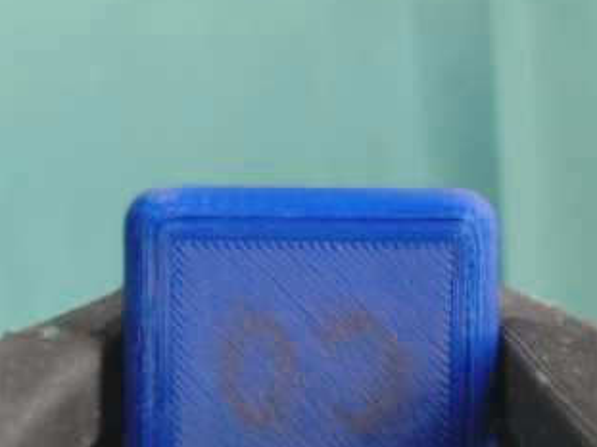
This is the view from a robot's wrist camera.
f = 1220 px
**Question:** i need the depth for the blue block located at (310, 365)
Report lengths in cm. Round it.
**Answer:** 14

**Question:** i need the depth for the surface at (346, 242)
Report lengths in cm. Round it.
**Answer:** 14

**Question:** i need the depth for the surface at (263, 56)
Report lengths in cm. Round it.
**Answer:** 48

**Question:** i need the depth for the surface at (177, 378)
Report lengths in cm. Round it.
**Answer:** 14

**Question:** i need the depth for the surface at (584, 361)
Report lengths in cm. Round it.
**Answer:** 13

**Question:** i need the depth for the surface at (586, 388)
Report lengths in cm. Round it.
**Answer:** 12

